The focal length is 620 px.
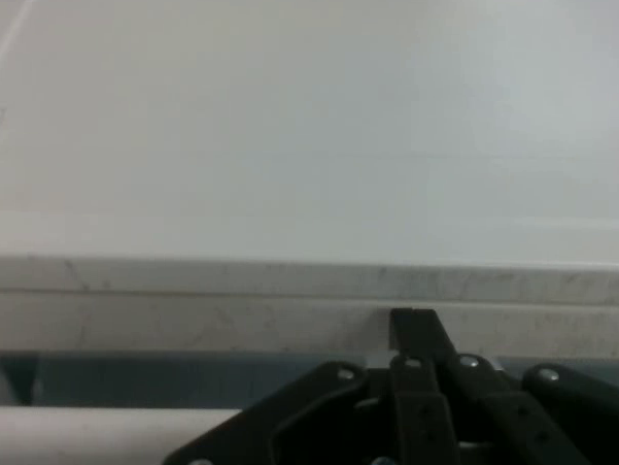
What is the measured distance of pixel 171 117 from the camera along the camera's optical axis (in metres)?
0.23

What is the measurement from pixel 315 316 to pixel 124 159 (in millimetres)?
85

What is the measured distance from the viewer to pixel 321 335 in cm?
19.7

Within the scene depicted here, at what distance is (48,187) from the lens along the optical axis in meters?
0.20

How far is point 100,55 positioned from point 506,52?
17.1 centimetres

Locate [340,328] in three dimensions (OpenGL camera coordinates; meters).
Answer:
(0.010, -0.030, -0.195)

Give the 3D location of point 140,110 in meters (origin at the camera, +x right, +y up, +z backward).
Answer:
(-0.063, 0.045, -0.233)

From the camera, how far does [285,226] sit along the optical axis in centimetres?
19.1

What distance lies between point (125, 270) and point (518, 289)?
11.6cm

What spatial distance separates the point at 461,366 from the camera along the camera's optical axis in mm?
137

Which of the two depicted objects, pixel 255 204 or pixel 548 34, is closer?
pixel 255 204

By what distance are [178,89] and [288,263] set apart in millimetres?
101

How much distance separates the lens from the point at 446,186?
20.9 cm

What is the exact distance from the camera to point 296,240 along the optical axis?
186mm

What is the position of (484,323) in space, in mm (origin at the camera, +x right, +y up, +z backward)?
(54, -28, -194)

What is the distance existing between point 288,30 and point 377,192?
0.362 ft

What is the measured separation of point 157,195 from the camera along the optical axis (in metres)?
0.20

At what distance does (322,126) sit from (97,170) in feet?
0.27

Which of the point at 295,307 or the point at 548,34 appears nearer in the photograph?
the point at 295,307

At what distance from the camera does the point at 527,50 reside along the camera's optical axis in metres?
0.27
